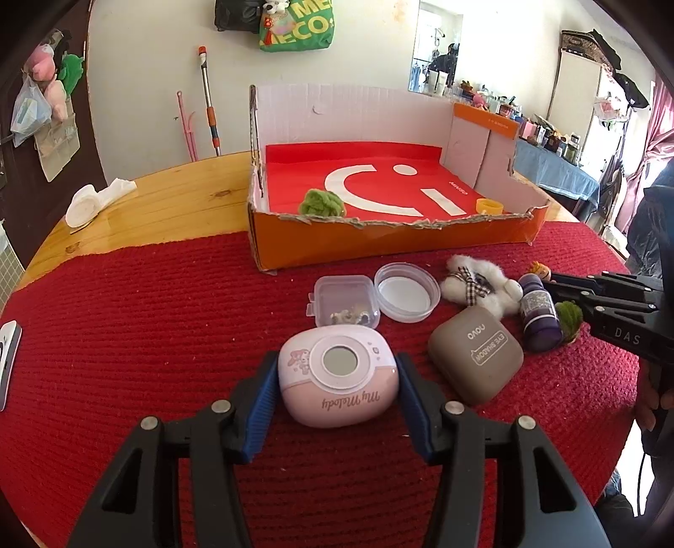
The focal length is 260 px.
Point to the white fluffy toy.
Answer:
(476, 285)

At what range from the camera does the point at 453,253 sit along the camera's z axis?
188 mm

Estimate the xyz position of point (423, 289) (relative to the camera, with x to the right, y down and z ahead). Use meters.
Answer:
(0.056, 0.001, 0.157)

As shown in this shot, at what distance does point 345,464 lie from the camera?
9.3 centimetres

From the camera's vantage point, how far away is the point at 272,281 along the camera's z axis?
6.48 inches

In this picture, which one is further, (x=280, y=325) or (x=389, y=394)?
(x=280, y=325)

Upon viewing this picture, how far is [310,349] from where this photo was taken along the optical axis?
0.104 meters

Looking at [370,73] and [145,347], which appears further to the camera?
[370,73]

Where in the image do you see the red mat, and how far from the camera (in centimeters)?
(148, 337), 12.9 centimeters

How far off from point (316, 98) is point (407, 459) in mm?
346

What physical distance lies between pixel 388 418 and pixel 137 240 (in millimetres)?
268

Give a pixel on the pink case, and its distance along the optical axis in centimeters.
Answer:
[337, 382], 9.5 centimeters

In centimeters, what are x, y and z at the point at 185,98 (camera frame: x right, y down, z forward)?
(-77.5, -99.3, 90.4)

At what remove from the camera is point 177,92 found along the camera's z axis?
856mm

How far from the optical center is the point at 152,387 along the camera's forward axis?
10.8cm

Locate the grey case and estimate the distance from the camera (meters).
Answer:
[476, 358], 0.111 meters

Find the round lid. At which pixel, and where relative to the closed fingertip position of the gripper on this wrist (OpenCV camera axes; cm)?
[407,291], offset (4.6, -3.3, 2.6)

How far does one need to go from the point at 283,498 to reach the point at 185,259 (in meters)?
0.175

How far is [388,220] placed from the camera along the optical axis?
220 millimetres

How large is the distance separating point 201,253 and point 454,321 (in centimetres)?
18.3

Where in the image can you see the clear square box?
(346, 299)

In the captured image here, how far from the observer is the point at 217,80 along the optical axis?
0.955m

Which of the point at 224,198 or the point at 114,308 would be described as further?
the point at 224,198
